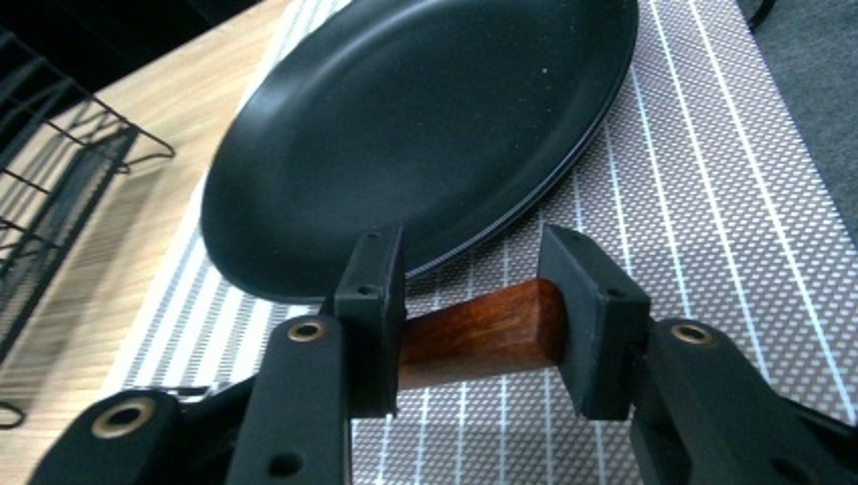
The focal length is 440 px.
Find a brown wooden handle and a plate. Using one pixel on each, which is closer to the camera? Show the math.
Brown wooden handle: at (476, 328), depth ≈ 8.7 cm
Plate: at (405, 130), depth ≈ 20.4 cm
Depths: 8.7 < 20.4
Closer to the camera: brown wooden handle
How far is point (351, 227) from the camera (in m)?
0.185
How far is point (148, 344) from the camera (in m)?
0.225
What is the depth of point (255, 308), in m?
0.200
